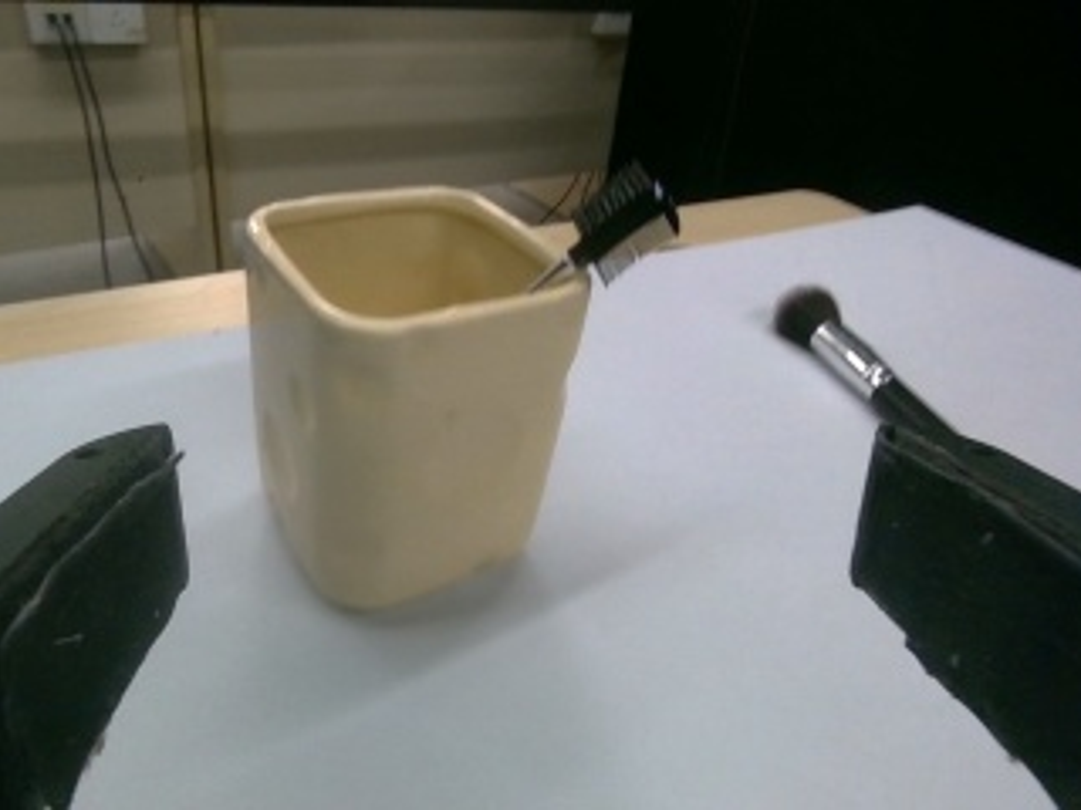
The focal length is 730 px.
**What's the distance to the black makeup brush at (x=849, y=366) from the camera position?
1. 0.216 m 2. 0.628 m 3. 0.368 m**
3

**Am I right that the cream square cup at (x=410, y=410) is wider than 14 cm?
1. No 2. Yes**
1

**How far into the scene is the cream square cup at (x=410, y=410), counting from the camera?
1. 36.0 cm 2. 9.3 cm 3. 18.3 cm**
3

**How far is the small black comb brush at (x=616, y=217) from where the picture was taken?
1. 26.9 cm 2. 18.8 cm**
2

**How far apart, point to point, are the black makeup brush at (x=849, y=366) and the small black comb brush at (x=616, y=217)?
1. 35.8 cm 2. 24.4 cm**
2

